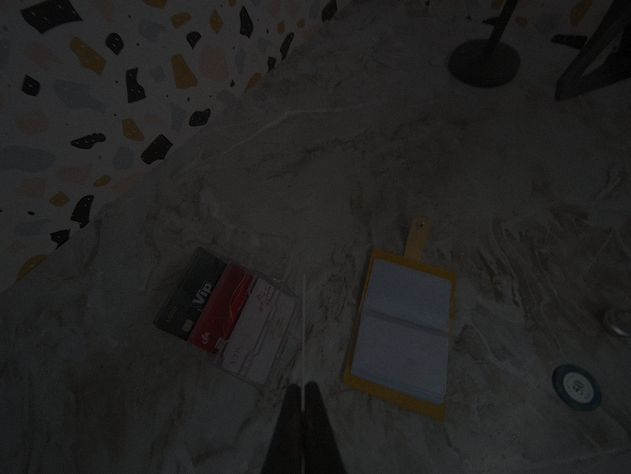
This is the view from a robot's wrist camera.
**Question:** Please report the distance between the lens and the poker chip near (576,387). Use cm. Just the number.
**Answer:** 27.8

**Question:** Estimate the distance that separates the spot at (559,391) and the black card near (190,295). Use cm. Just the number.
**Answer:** 39.0

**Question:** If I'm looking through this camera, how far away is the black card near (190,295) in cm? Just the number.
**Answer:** 27.6

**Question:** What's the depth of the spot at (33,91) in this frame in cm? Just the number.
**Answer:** 31.1

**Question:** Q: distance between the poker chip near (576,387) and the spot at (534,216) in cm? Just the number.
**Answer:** 19.3

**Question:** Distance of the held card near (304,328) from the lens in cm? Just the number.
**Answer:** 31.5

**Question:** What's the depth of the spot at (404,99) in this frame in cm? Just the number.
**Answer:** 49.3

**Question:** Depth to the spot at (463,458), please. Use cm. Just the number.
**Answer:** 25.5

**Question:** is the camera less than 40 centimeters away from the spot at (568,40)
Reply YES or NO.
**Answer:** NO

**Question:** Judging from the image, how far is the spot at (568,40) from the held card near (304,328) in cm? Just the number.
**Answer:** 74.9

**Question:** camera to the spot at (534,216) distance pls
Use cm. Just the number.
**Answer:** 37.3

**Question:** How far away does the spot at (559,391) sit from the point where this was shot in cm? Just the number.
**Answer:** 27.7

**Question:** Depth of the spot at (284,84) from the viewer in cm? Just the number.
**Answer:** 53.3

